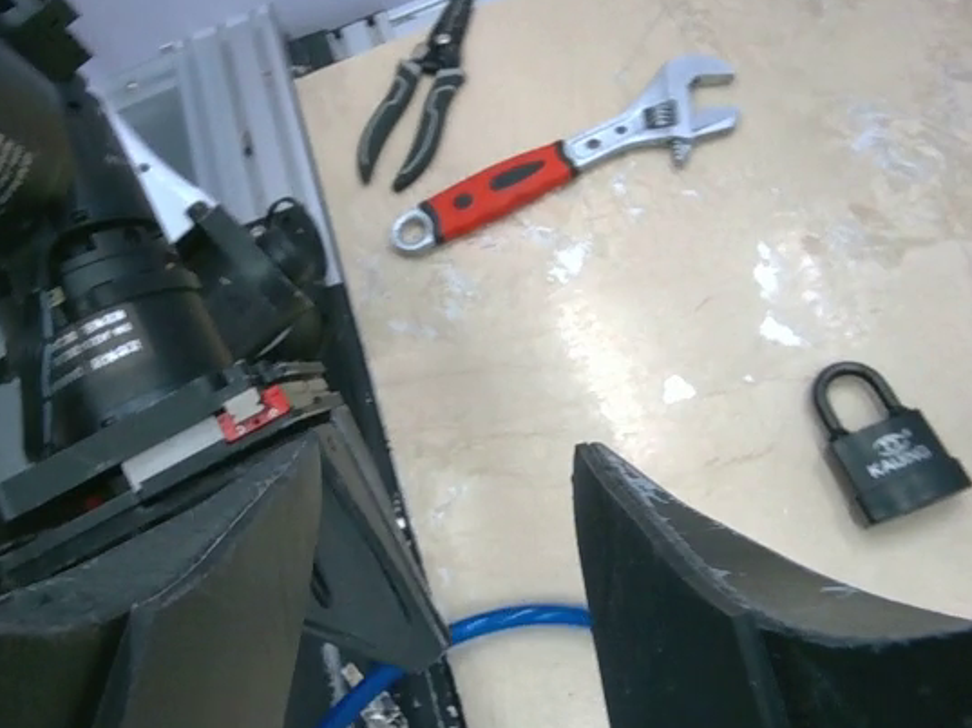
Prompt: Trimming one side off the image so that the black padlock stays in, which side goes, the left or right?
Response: Left

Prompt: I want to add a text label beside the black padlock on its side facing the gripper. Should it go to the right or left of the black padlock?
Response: Left

